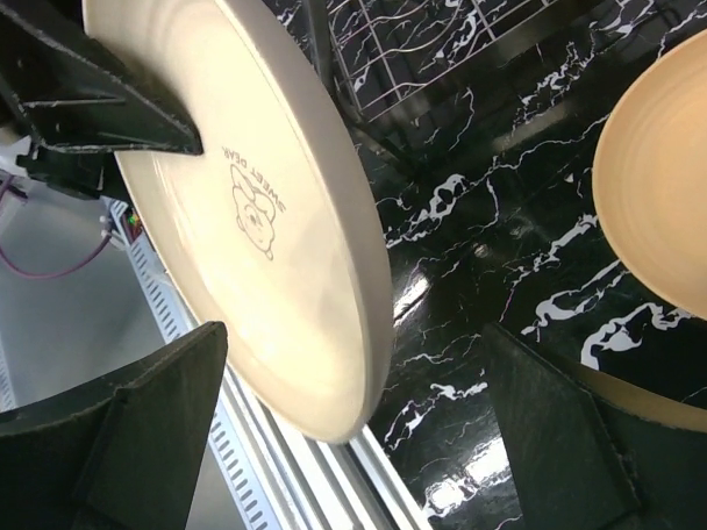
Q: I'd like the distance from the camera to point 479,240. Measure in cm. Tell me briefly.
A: Relative to the camera, point 479,240 sits at a depth of 37.0 cm.
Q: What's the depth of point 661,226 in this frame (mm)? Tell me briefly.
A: The depth of point 661,226 is 299 mm.
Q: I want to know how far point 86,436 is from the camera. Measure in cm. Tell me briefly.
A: In camera coordinates, point 86,436 has a depth of 7.2 cm.
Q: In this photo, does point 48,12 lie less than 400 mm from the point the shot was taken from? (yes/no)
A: yes
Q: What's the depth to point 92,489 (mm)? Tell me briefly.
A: Point 92,489 appears at a camera distance of 73 mm.
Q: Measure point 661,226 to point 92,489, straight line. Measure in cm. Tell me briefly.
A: A straight line from point 661,226 to point 92,489 would be 34.0 cm long.
